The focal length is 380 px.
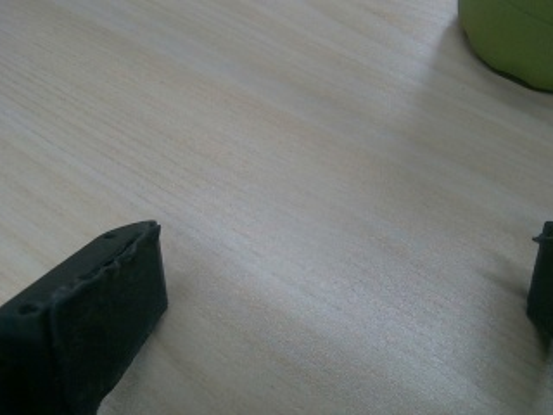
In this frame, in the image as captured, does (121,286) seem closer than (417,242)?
Yes

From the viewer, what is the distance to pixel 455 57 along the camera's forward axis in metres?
0.132

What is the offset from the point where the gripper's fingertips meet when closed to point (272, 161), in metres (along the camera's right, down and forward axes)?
(-0.020, -0.023, 0.007)

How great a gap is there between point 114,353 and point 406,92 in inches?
4.51

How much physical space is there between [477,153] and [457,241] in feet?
0.105

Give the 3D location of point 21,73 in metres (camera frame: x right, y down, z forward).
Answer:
(-0.090, -0.048, 0.142)

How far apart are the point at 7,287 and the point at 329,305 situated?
8.6 centimetres

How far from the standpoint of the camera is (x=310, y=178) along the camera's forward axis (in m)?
0.115

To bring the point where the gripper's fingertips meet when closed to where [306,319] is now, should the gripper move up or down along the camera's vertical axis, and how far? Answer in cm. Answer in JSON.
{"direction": "down", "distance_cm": 2.0}

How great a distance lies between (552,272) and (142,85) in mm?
134

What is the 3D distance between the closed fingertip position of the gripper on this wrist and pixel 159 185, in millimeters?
57

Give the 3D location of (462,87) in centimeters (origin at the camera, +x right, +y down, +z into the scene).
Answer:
(6.5, -4.2, 12.6)

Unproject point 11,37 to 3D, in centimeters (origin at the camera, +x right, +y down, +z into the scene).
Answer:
(-9.9, -6.4, 15.0)

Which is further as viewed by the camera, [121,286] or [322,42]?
[322,42]

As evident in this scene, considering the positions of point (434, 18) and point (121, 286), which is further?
point (434, 18)

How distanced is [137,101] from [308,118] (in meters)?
0.059

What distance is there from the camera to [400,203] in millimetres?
109

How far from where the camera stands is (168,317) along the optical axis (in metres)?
0.100

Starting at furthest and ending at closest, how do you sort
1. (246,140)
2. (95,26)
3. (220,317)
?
(95,26) > (246,140) > (220,317)

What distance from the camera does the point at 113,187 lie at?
11.8 centimetres

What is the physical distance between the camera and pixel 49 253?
110 millimetres

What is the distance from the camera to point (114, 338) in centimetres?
7.0

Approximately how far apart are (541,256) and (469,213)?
31 mm

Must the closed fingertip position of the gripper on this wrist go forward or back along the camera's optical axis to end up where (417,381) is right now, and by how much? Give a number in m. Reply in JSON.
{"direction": "back", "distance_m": 0.023}

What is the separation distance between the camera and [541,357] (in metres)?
0.088

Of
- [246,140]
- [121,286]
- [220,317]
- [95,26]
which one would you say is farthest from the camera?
[95,26]

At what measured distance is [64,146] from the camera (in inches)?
4.97
